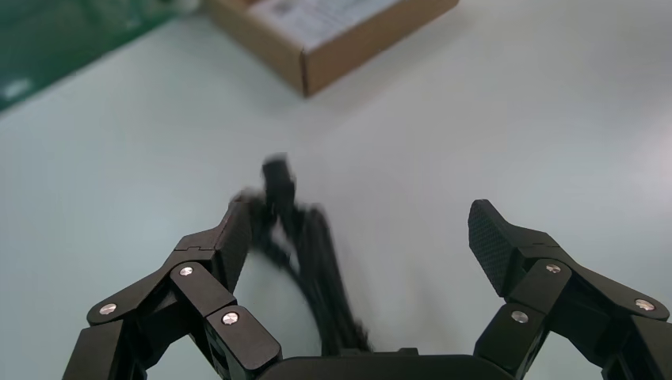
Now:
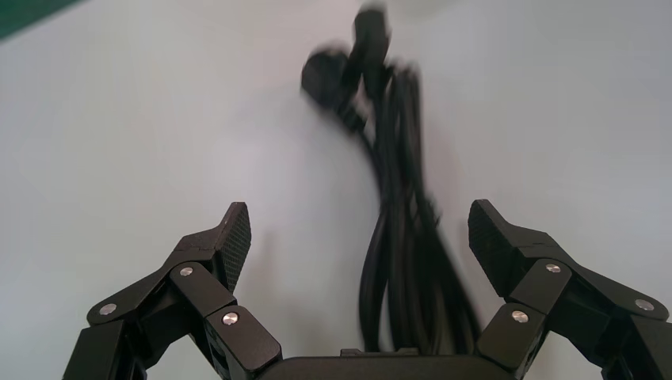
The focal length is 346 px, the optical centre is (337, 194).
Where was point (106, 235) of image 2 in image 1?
out of view
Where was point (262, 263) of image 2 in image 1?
out of view
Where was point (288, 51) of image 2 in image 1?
[203, 196]
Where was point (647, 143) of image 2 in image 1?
hidden
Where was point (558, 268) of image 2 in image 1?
on the gripper
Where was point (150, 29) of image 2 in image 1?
[47, 181]
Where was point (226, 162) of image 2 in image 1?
hidden
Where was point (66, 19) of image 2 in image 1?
out of view
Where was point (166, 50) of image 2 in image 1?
[70, 204]
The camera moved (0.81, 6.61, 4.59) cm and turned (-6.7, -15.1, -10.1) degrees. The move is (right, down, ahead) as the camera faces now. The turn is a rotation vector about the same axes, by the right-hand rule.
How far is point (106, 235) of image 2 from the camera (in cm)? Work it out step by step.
Match in image 1: out of view, so can't triangulate
Depth by eye ~ 23.0 cm
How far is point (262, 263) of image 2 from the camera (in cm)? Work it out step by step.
Match in image 1: out of view, so can't triangulate
Depth by eye ~ 20.4 cm
